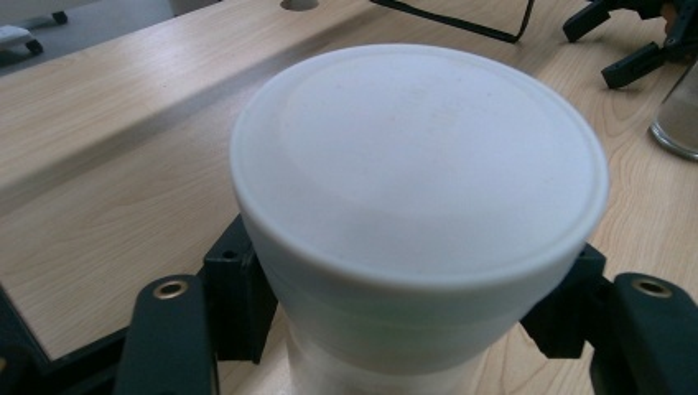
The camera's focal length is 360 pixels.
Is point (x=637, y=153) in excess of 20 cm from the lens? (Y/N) Y
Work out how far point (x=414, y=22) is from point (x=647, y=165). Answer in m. 0.307 m
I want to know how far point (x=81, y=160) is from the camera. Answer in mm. 287 mm
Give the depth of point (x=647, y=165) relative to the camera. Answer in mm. 272 mm
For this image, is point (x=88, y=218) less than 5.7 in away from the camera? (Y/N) N
